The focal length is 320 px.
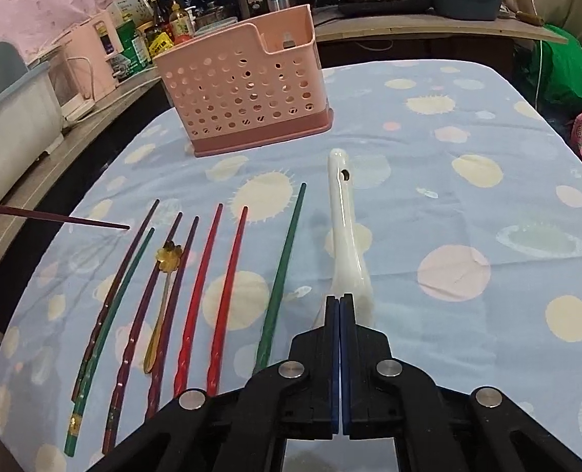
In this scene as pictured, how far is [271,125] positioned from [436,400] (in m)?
0.34

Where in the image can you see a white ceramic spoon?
(346, 232)

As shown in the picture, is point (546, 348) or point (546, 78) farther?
point (546, 78)

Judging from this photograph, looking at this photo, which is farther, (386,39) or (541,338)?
(386,39)

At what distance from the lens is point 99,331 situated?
9.43 inches

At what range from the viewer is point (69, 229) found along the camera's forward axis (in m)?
0.39

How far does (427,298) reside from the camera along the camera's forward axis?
7.09 inches

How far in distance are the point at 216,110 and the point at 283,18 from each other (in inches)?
5.33

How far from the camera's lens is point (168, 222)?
1.039 ft

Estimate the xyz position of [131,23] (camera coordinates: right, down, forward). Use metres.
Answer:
(-0.546, -0.660, 0.755)

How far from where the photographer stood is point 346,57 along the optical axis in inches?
29.46

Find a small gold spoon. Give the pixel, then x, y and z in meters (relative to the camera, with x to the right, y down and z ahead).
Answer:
[165, 294], at (-0.106, 0.048, 0.249)

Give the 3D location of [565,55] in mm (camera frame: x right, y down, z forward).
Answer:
(793, -552, 560)

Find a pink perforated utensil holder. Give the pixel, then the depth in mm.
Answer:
(243,86), 321 mm

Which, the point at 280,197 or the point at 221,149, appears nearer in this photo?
the point at 280,197

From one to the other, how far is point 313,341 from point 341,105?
0.37 metres

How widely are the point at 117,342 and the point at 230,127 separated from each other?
0.27 meters

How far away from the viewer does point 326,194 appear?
273 mm

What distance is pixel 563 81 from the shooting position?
592 millimetres

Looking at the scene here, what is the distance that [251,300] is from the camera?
0.723 ft
